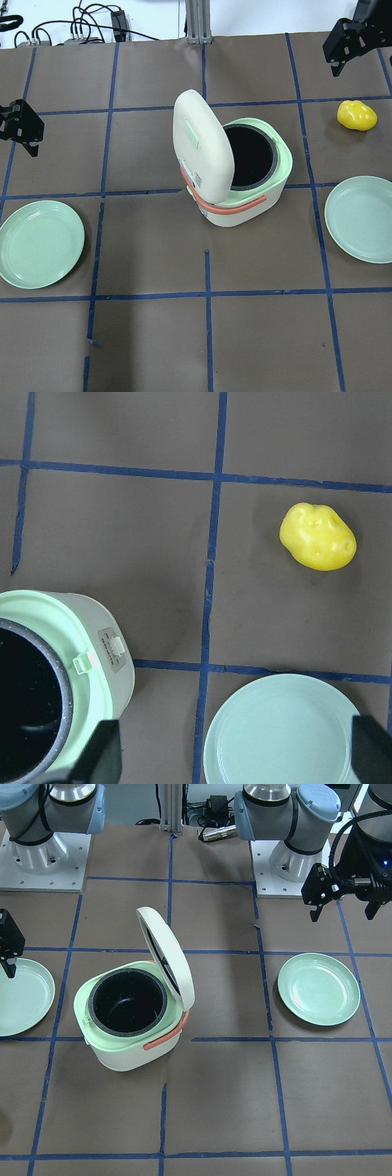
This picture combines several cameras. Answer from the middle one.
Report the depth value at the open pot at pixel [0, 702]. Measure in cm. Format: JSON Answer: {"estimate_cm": 41.3}
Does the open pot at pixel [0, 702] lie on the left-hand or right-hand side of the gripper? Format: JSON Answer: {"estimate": "left"}
